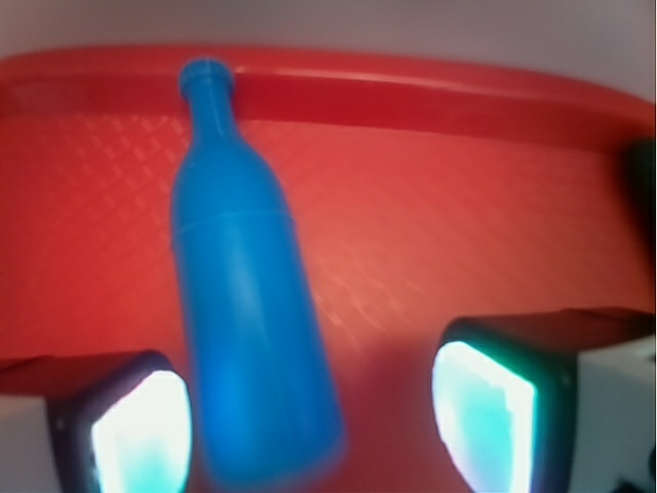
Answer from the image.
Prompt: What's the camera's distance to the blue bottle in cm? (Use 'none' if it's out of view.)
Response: 8 centimeters, roughly.

